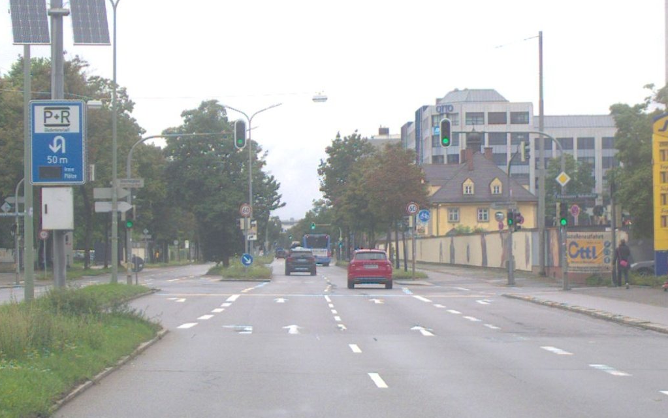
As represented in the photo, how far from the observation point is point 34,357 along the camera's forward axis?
2397cm

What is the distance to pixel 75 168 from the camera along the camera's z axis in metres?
39.8

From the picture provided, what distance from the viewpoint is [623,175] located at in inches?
3162

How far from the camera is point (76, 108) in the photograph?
1568 inches

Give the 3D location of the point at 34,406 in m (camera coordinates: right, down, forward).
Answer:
(-2.48, 1.62, 18.40)

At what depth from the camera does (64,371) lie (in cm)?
2285

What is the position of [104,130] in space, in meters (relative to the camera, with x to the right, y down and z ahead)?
(-4.11, -1.39, 39.89)

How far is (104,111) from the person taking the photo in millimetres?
39615

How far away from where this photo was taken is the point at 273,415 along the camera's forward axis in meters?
21.1

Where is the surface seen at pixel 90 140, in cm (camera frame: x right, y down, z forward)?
(-435, -122, 3986)

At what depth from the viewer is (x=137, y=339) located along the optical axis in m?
32.4

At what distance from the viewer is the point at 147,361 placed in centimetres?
3030
